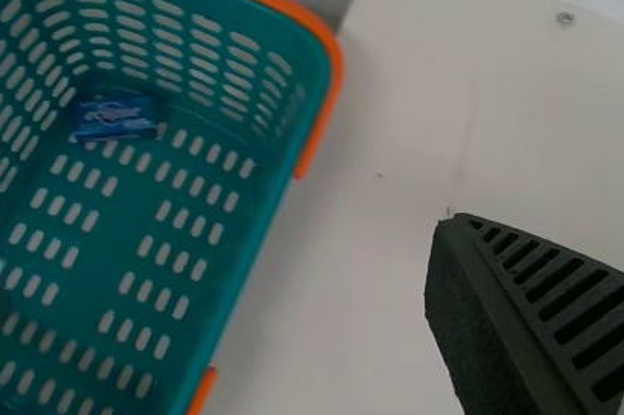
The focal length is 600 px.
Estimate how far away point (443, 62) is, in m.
0.48
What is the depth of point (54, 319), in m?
0.52
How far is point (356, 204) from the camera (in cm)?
43.5
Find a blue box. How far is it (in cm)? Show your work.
Position in the image: (114, 115)
Endpoints: (69, 116), (157, 116)
Size in pixels = 157 - 69 = 88 px
Real size: about 8.3 cm
Distance from the camera = focal length * real size / size in pixels = 600 * 8.3 / 88 = 56.6 cm
